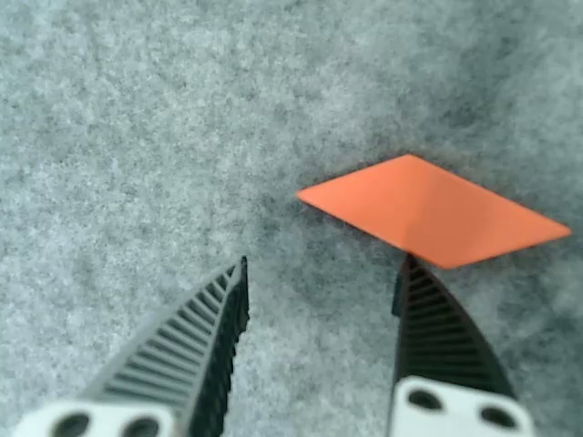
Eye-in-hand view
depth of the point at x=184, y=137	5 in
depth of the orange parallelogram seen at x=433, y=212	5 in
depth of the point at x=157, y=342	4 in
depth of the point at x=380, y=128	5 in
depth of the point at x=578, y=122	5 in
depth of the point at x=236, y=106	5 in
